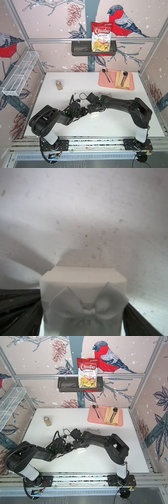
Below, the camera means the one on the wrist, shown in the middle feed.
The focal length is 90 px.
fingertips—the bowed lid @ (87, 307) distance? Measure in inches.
That's about 0.9 inches.

